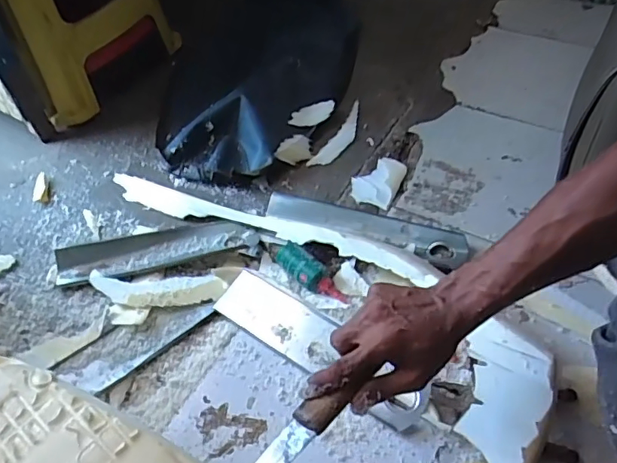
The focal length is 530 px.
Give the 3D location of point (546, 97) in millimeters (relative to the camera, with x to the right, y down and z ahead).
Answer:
(434, -245, 1017)

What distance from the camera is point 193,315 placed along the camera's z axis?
29.34 inches

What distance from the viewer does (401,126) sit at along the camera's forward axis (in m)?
1.006

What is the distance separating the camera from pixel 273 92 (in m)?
1.005

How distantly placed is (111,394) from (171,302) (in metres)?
0.148

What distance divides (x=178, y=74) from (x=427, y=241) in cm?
71.9

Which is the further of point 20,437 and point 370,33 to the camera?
point 370,33

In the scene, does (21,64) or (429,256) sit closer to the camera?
(429,256)

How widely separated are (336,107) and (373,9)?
0.367 meters

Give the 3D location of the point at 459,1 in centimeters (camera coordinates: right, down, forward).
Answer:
(36.0, -54.9, 131.7)

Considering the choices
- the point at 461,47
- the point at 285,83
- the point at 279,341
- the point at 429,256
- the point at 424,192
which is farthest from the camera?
the point at 461,47

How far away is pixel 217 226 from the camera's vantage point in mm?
842

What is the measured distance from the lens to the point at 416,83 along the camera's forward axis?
1095mm

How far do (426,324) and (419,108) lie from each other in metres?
0.635

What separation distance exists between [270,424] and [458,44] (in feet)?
2.946

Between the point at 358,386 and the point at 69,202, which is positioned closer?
the point at 358,386

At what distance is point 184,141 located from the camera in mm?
945

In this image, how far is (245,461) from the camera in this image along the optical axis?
60.8 centimetres

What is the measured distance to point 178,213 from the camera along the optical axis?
0.872 meters

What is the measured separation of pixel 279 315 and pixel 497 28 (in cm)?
86.7

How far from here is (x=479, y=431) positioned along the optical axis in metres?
0.590

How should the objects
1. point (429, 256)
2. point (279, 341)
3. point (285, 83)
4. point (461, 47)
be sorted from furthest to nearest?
point (461, 47) → point (285, 83) → point (429, 256) → point (279, 341)

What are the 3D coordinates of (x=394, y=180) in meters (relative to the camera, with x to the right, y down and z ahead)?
(0.142, -0.085, 0.905)
